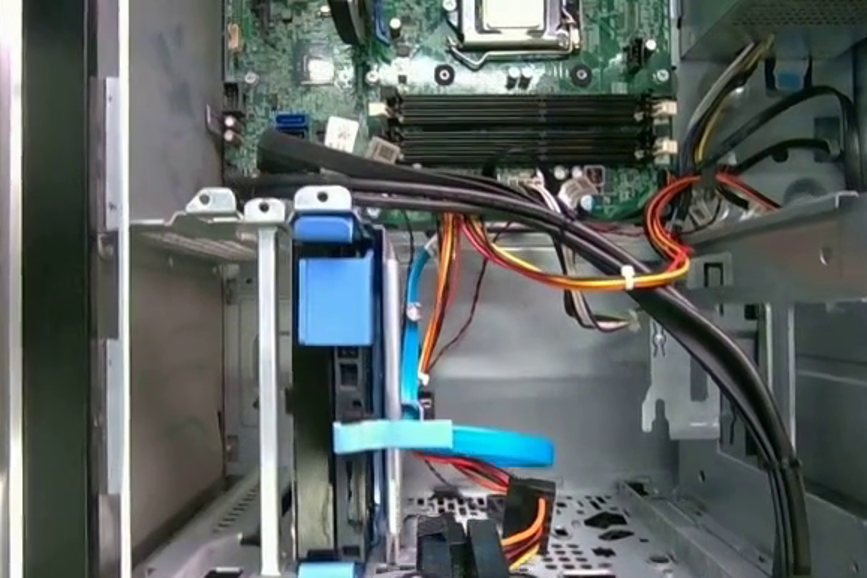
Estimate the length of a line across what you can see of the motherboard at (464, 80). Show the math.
True size ≈ 24.2 cm
Edges: (225, 80), (671, 80)
Size in the image = 671 - 225 = 446 px
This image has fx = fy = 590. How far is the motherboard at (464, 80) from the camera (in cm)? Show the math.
Distance from the camera = focal length × true size / size in the image = 590 × 24.2 / 446 = 32.0 cm
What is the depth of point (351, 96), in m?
0.320
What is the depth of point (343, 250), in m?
0.183
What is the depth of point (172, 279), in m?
0.256
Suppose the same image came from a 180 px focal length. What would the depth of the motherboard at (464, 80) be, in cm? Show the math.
Distance from the camera = focal length × true size / size in the image = 180 × 24.2 / 446 = 9.8 cm
